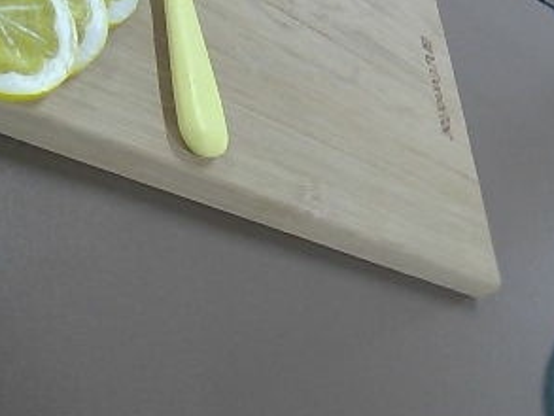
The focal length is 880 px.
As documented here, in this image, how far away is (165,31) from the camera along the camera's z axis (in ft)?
1.135

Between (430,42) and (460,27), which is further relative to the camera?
(460,27)

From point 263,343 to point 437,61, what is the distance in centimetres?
24.5

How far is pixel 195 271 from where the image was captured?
32.6cm

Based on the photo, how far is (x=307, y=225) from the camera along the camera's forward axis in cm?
36.6

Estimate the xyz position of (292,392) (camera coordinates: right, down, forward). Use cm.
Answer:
(0.6, 7.0, 33.3)

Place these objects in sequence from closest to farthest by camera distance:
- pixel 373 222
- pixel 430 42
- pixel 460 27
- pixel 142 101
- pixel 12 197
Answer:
pixel 12 197 → pixel 142 101 → pixel 373 222 → pixel 430 42 → pixel 460 27

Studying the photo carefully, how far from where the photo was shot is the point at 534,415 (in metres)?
0.450

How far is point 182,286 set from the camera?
318 millimetres

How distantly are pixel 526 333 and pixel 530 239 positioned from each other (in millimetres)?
77

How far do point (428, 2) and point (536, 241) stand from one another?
0.162 m

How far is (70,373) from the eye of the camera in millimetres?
271

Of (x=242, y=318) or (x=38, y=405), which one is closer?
(x=38, y=405)

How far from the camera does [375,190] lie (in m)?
0.403

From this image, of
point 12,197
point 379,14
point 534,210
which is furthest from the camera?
point 534,210

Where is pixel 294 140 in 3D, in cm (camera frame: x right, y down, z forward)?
(0.7, -2.8, 37.5)

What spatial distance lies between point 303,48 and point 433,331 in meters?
0.148

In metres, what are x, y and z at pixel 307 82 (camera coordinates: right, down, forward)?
(0.014, -0.057, 0.402)

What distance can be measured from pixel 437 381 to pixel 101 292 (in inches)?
7.07

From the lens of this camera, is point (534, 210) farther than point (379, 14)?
Yes

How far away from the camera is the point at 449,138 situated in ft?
1.570

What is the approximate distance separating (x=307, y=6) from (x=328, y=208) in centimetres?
11.6

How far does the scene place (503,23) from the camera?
2.180 feet
